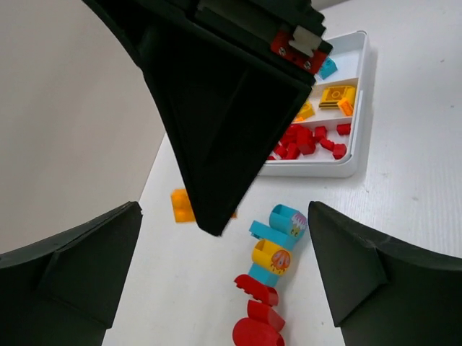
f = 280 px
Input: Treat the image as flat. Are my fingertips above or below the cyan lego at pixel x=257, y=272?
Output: above
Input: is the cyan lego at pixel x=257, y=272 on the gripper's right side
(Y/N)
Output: Y
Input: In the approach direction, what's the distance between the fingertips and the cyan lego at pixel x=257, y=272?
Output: 6.6 cm
